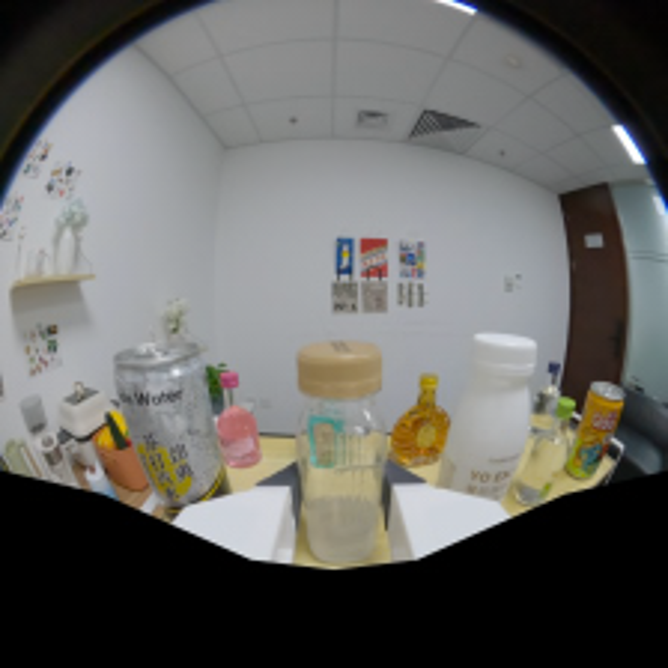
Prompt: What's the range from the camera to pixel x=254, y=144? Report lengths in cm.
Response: 168

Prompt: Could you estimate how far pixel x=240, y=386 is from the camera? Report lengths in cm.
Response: 200

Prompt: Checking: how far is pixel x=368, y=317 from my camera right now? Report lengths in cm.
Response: 193

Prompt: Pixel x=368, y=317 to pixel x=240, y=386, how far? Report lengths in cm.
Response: 116

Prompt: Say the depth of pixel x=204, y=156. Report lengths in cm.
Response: 137

